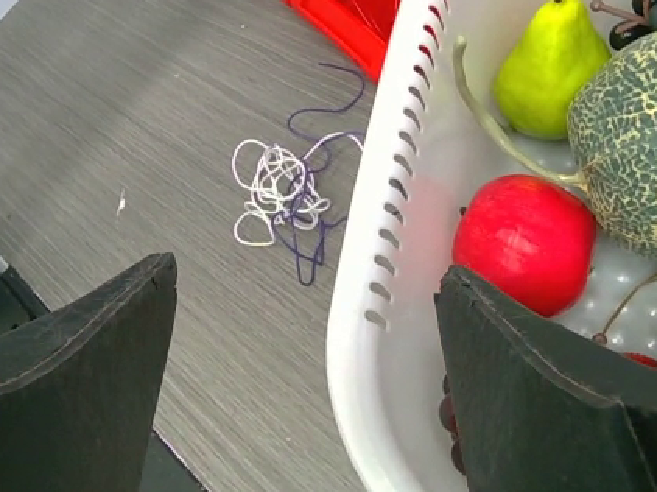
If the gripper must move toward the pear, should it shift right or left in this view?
Right.
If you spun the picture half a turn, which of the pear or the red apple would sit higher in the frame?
The red apple.
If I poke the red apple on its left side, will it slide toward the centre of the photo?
No.
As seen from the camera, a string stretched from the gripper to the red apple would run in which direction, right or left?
Right.
